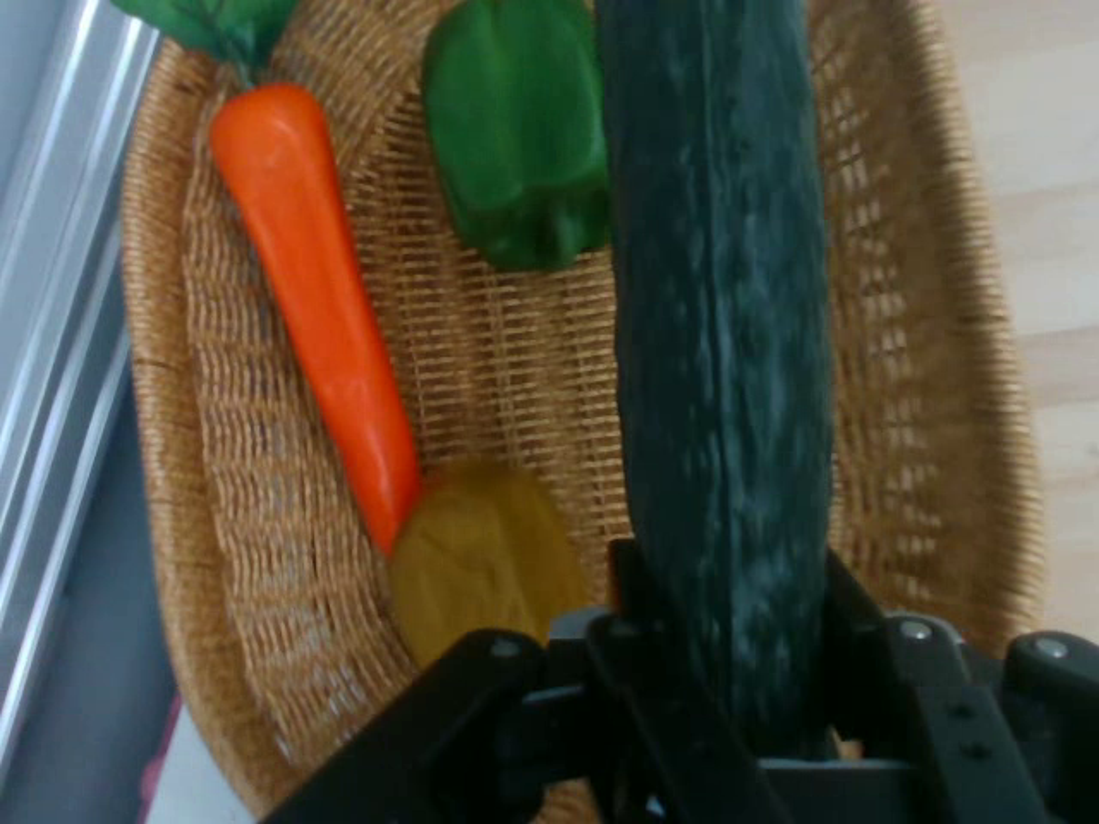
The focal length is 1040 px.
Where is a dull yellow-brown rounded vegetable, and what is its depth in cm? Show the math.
Pixel: (483, 551)
Endpoints: (386, 575), (569, 536)
Span in the image = sqrt((569 - 386)^2 + (575 - 536)^2) = 187 px
True span: about 6.3 cm
Distance = focal length * true span / span in the image = 1040 * 6.3 / 187 = 35.0 cm
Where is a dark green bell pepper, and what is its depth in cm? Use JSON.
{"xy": [514, 127], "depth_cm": 32.0}
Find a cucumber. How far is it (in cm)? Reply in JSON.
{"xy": [722, 345], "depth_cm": 13.7}
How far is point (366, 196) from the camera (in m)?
0.385
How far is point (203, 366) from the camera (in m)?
0.354
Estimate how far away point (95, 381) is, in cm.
42.9
